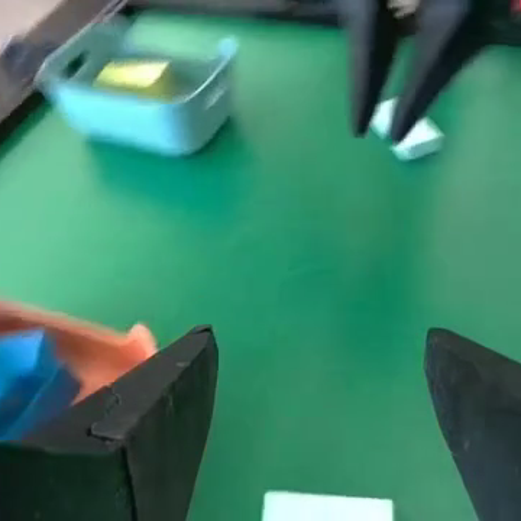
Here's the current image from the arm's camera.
In the robot's wrist image, does the tool tip move up or down to aim at the orange tray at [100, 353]?
A) up B) down
B
How far in front of the end effector tip, along its axis, is the orange tray?
A) 13.9 centimeters B) 7.4 centimeters
A
How far does the orange tray sit to either side of the jaws?
A) left by 11.4 centimeters B) right by 11.4 centimeters
A
